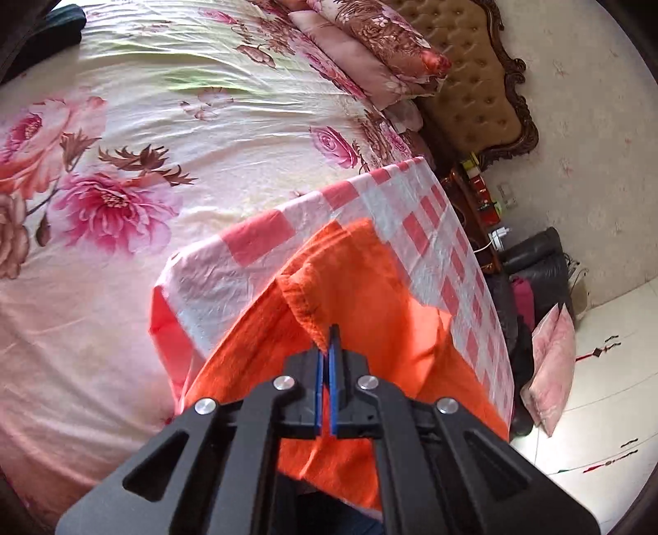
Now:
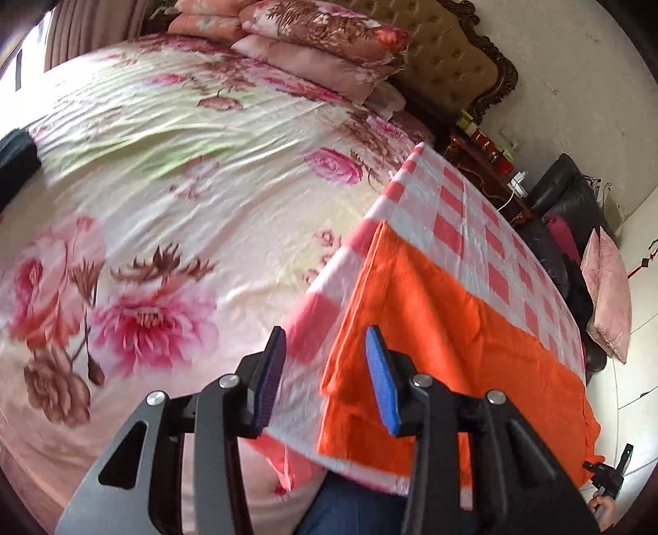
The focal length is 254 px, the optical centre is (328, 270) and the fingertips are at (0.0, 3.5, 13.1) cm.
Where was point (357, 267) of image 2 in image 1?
[323, 210]
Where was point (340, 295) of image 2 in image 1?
[298, 222]
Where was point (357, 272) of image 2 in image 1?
[321, 214]
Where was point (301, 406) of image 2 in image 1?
[221, 302]
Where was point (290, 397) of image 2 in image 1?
[215, 287]
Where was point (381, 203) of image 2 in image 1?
[364, 177]
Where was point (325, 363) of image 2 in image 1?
[261, 271]
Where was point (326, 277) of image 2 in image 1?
[290, 204]
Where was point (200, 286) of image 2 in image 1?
[171, 191]
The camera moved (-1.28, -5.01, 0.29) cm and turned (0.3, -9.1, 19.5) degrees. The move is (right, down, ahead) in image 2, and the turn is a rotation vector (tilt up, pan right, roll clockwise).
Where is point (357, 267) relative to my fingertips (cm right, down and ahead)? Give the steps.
Same point in image 1: (323, 210)
Lens distortion: small
Corrected for the turn = (323, 210) rotated by (-0.3, 9.1, -19.5) degrees = (343, 209)
Disparity in y = 209 - 267 = -58 px
Pixels from centre = 209 - 270 = -61 px
Depth = (focal length × move down - pixels from centre × move ahead) / disparity = (254 × (-5.01) - (-61) × 0.29) / (-58) = (-1272.54 - (-17.69)) / (-58) = -1254.85 / (-58) = 21.6 cm
Right of the camera = (x - centre x) × depth / focal length = (357 - 328) × 21.6 / 254 = 2.5 cm
Down from the camera = (y - centre y) × depth / focal length = (267 - 270) × 21.6 / 254 = -0.3 cm
Offset = (right, down, depth) - fingertips = (2.5, -0.3, 21.6) - (0.0, 3.5, 13.1) = (2.5, -3.8, 8.5) cm
Would closing now pinch that exact spot? no
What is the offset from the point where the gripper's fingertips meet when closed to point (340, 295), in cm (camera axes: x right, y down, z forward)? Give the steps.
Same point in image 1: (298, 222)
Lens distortion: small
Corrected for the turn = (298, 222) rotated by (-0.3, 9.1, -19.5) degrees = (324, 230)
Disparity in y = 230 - 295 = -65 px
Pixels from centre = 230 - 270 = -40 px
Depth = (focal length × move down - pixels from centre × move ahead) / disparity = (254 × (-5.01) - (-40) × 0.29) / (-65) = (-1272.54 - (-11.6)) / (-65) = -1260.94 / (-65) = 19.4 cm
Right of the camera = (x - centre x) × depth / focal length = (340 - 328) × 19.4 / 254 = 0.9 cm
Down from the camera = (y - centre y) × depth / focal length = (295 - 270) × 19.4 / 254 = 1.9 cm
Offset = (right, down, depth) - fingertips = (0.9, 1.9, 19.4) - (0.0, 3.5, 13.1) = (0.9, -1.6, 6.3) cm
Would closing now pinch that exact spot? no
